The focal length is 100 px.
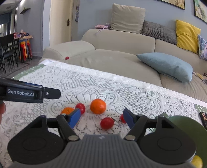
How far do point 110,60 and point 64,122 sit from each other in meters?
0.66

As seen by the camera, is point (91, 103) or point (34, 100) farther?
point (91, 103)

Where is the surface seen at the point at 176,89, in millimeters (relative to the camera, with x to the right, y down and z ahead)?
(429, 17, 441)

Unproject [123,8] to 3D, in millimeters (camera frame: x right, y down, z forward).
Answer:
(283, -1020, 936)

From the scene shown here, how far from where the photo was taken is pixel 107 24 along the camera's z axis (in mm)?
1159

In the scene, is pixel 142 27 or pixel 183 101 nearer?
pixel 183 101

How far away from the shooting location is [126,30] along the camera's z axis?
1074 millimetres

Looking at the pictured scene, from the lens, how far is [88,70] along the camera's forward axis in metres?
0.52

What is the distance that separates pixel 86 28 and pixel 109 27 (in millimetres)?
428

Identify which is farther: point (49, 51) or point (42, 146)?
point (49, 51)

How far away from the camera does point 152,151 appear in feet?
0.13

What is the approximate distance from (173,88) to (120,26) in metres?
1.03

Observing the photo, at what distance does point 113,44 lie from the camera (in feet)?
3.68

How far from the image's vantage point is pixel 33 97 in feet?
0.31

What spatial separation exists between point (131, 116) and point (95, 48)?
4.078 ft

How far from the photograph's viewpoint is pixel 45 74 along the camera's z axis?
0.45 meters

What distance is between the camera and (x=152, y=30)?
94.4cm
